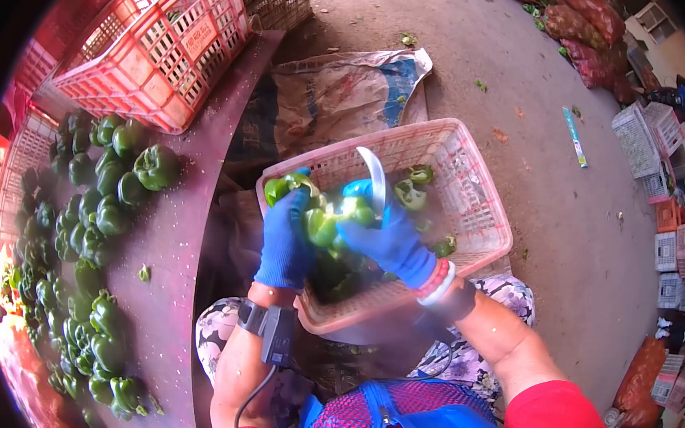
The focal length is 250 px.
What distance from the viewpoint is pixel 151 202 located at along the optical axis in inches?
16.42

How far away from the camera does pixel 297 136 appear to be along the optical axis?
803 mm

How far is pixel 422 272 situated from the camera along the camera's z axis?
0.950 ft

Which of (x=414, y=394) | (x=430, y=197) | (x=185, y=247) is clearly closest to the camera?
(x=414, y=394)

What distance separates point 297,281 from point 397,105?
0.781 meters

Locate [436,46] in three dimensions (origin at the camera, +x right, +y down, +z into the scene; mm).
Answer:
(437, -832, 961)

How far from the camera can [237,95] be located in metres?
0.464

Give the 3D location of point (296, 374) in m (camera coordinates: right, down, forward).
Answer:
(-0.077, 0.250, 0.333)

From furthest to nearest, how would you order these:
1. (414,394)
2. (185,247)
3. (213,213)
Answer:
(213,213) → (185,247) → (414,394)

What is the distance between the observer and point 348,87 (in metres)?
0.867

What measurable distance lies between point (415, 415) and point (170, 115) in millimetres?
606

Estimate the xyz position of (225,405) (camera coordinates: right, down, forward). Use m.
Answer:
(-0.146, 0.222, 0.208)

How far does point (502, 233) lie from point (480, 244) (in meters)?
0.115

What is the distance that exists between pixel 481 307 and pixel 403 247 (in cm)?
13.5

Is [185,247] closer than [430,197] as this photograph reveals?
Yes

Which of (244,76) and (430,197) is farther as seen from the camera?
(430,197)

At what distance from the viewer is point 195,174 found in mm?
430

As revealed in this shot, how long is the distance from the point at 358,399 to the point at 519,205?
0.944 m

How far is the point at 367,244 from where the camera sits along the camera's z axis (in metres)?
0.283

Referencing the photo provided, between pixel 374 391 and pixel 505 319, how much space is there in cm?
19.5

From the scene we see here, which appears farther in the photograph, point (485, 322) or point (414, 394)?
point (485, 322)

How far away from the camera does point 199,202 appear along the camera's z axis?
1.368 ft

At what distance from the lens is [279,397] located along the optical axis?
0.942 ft
